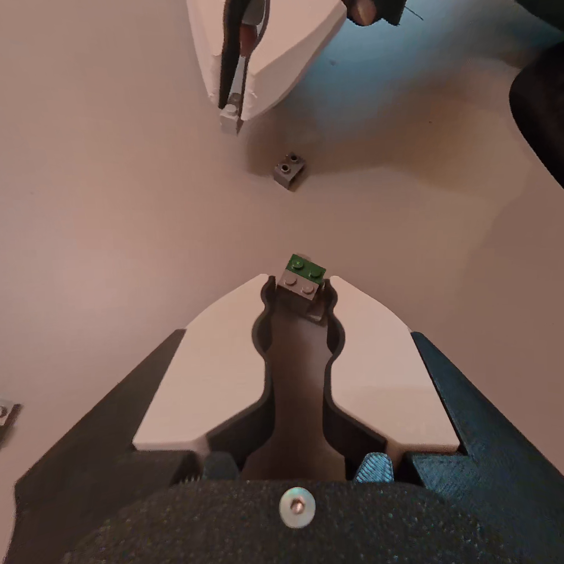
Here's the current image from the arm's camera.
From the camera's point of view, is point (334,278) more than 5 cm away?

Yes.

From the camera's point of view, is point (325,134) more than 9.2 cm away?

Yes.

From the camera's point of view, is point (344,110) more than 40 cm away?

No.

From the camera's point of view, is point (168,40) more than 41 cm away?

No.

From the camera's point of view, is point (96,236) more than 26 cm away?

No.

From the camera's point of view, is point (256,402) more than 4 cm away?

Yes.

